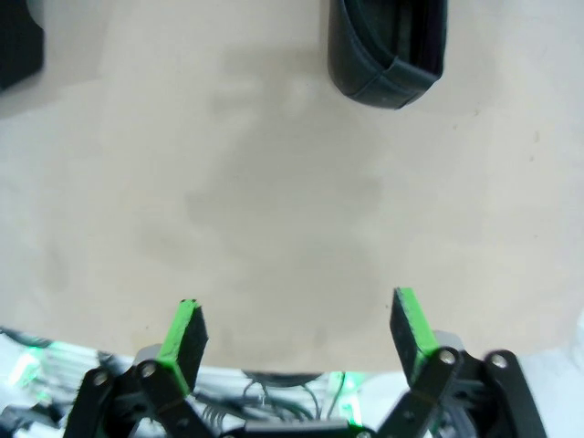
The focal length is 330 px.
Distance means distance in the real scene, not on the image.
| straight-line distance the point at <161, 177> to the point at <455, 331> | 0.346 m. |
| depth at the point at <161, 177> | 0.258 m. |
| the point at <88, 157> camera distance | 0.247 m. |
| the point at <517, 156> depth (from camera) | 0.259 m. |
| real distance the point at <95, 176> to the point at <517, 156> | 0.390 m. |
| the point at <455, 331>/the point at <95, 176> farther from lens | The point at <455, 331>. |
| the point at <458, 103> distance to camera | 0.241 m. |
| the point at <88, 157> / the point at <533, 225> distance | 0.442 m. |
